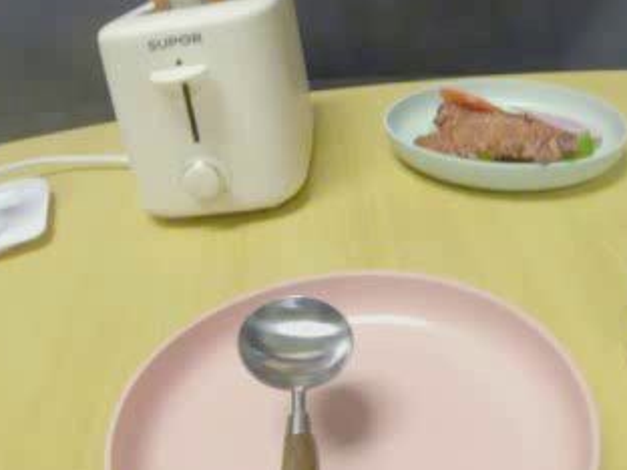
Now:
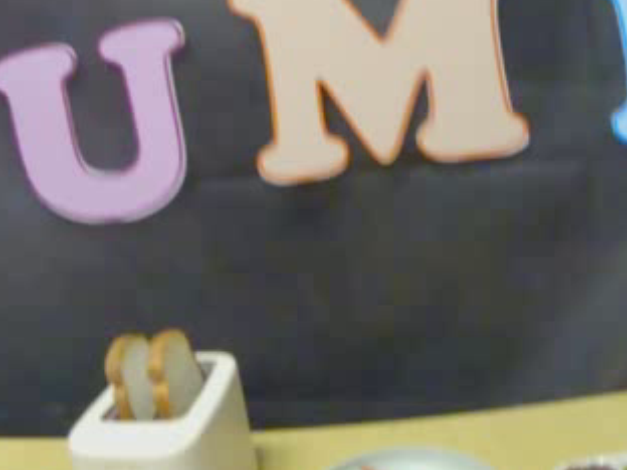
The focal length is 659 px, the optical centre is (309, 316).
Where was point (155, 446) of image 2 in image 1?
[214, 16]
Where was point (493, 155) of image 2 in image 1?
out of view
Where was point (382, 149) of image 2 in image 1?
out of view
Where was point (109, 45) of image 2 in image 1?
out of view
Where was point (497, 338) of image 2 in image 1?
[551, 16]
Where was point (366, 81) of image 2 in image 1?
out of view
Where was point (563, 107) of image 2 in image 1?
out of view
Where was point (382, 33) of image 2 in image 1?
out of view
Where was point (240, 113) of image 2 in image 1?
out of view
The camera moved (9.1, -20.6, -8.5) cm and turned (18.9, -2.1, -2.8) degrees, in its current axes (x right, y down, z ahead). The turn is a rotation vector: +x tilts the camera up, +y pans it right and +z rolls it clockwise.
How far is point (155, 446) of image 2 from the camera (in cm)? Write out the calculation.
In image 1: (214, 16)
Lens distortion: too large to triangulate
Depth: about 52.1 cm
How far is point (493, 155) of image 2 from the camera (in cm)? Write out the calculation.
In image 1: out of view, so can't triangulate
Depth: about 81.1 cm
